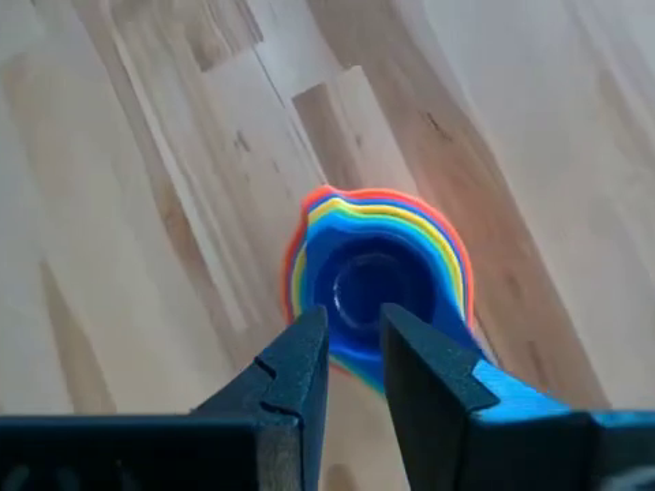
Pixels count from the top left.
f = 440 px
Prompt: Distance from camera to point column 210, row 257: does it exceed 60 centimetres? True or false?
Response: false

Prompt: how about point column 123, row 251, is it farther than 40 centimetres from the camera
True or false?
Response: false

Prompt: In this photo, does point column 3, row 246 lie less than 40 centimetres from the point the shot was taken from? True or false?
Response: true

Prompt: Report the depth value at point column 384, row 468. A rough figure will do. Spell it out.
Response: twenty-five centimetres

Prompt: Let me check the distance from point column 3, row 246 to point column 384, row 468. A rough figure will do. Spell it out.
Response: twenty-eight centimetres

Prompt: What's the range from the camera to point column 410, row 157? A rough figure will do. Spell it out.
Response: twenty-five centimetres

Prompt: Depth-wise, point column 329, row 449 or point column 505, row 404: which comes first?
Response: point column 505, row 404

